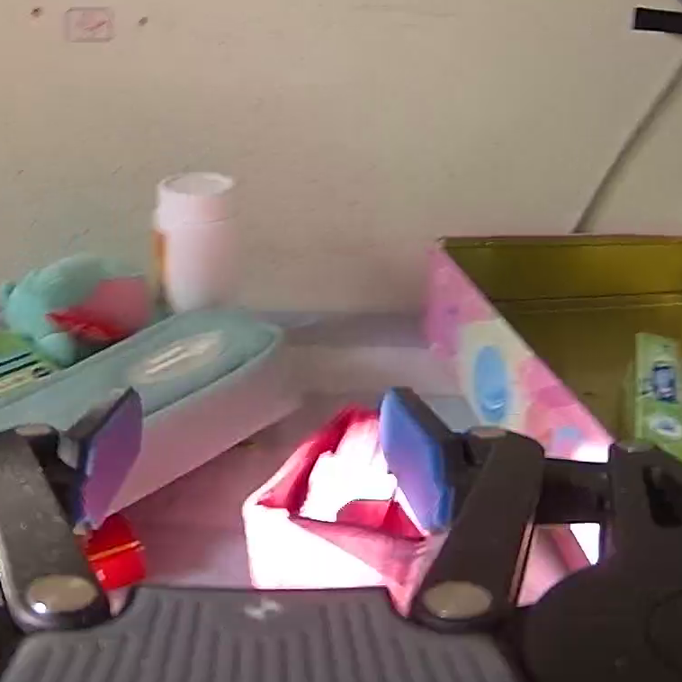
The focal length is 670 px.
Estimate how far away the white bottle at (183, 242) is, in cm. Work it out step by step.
Physical size ≈ 4.7 cm
Edges: (154, 243), (236, 241)
Size in pixels = sqrt((236 - 154)^2 + (243 - 241)^2) = 82 px
Depth = focal length * physical size / size in pixels = 670 * 4.7 / 82 = 38.4 cm
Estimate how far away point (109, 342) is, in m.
0.369
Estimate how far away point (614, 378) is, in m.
0.420
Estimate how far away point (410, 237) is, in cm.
50.4
